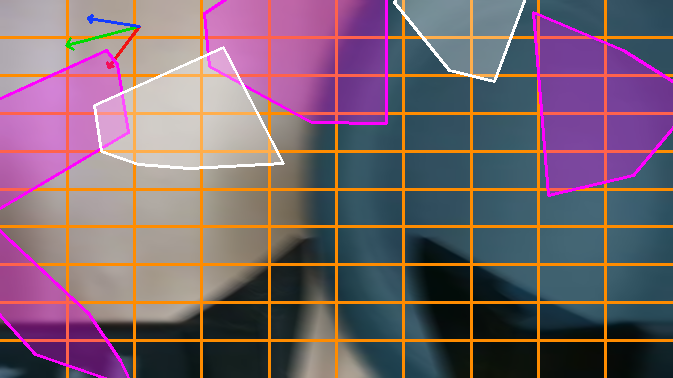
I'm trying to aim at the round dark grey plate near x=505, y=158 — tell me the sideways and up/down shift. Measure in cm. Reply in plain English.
The move is 5.9 cm right and 2.0 cm up.
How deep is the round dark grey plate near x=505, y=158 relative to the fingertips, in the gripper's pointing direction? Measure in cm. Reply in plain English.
3.7 cm more.
